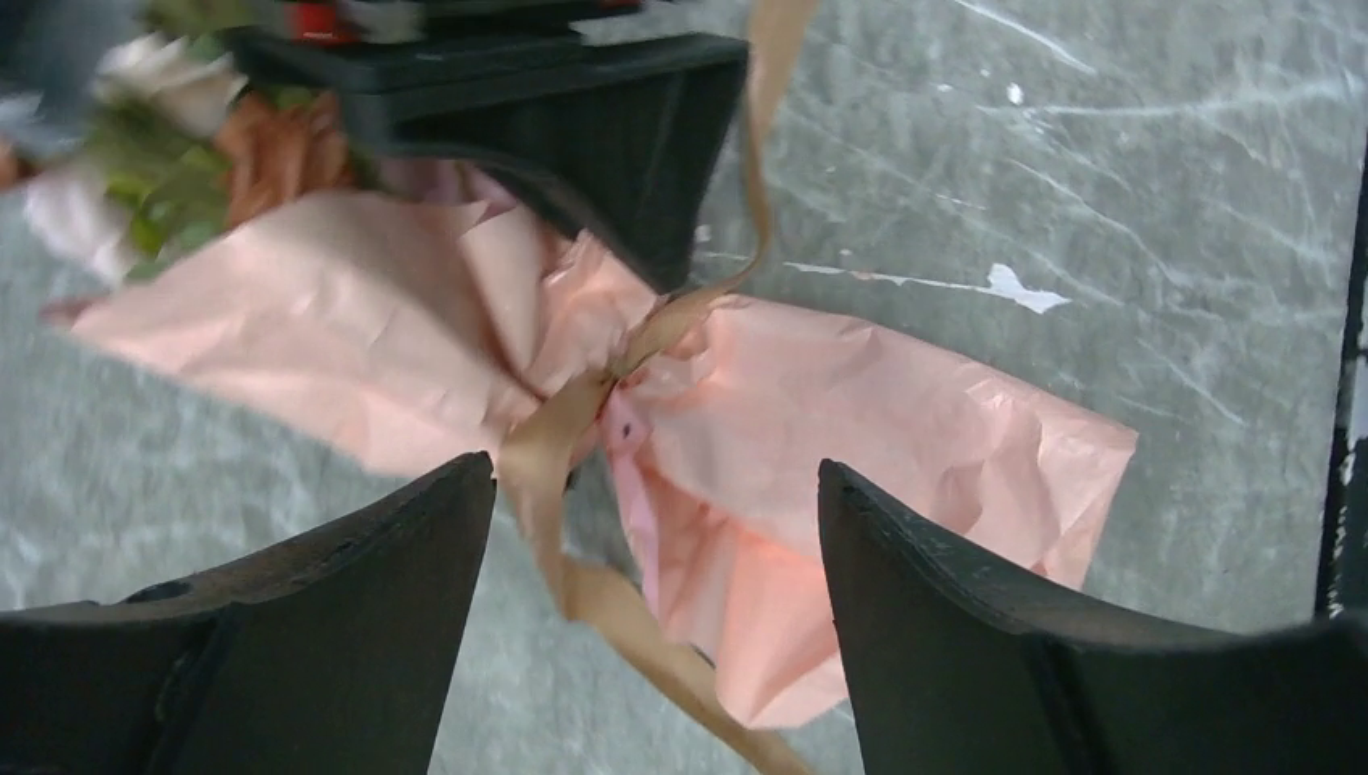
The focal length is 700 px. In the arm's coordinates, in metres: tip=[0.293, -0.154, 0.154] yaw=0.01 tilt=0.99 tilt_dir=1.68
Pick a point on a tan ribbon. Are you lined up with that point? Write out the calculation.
Tan ribbon: pixel (596, 596)
Where the gripper would land if lowered vertically: (704, 468)
Offset right in the picture ≈ -0.052 m
Offset up in the picture ≈ -0.055 m
Picture right, in the arm's axes = (cos(yaw), sin(yaw)) = (cos(0.01), sin(0.01)) = (1.000, 0.010)
Picture up, in the arm's axes = (-sin(yaw), cos(yaw)) = (-0.010, 1.000)
Move = offset right * picture right + offset up * picture up = -0.052 * (1.000, 0.010) + (-0.055) * (-0.010, 1.000) = (-0.051, -0.056) m
Target = tip + move = (0.293, -0.154) + (-0.051, -0.056) = (0.242, -0.210) m
Length of the move = sqrt((-0.051)^2 + (-0.056)^2) = 0.076 m
Lined up (within 0.02 m)? 0.076 >= 0.02, so no
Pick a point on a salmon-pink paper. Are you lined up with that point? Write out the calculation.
Salmon-pink paper: pixel (386, 318)
Where the gripper would land if lowered vertically: (704, 468)
Offset right in the picture ≈ -0.098 m
Offset up in the picture ≈ 0.047 m
Picture right, in the arm's axes = (cos(yaw), sin(yaw)) = (cos(0.01), sin(0.01)) = (1.000, 0.010)
Picture up, in the arm's axes = (-sin(yaw), cos(yaw)) = (-0.010, 1.000)
Move = offset right * picture right + offset up * picture up = -0.098 * (1.000, 0.010) + 0.047 * (-0.010, 1.000) = (-0.098, 0.046) m
Target = tip + move = (0.293, -0.154) + (-0.098, 0.046) = (0.195, -0.108) m
Length of the move = sqrt((-0.098)^2 + 0.046^2) = 0.108 m
Lined up (within 0.02 m)? 0.108 >= 0.02, so no
